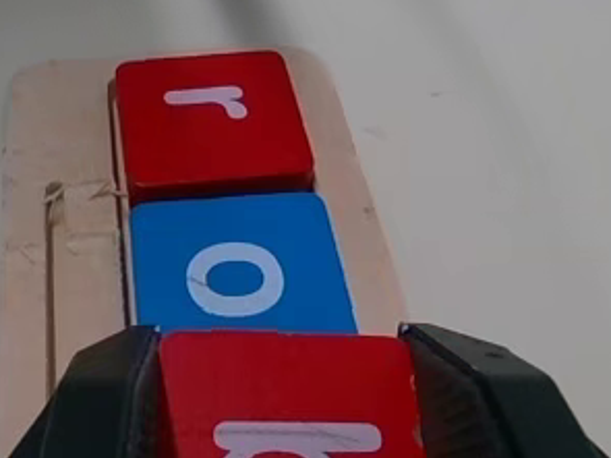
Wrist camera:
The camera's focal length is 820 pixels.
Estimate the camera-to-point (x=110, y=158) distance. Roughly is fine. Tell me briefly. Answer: Point (x=110, y=158) is at a depth of 12 centimetres.
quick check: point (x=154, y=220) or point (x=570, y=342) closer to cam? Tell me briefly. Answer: Of point (x=570, y=342) and point (x=154, y=220), the one nearer the lens is point (x=154, y=220).
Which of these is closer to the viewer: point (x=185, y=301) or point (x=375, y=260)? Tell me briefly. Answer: Of point (x=185, y=301) and point (x=375, y=260), the shallower in depth is point (x=185, y=301).
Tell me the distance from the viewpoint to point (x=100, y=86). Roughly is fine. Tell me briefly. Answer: The depth of point (x=100, y=86) is 13 centimetres.
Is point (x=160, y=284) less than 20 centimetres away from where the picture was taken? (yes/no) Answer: Yes
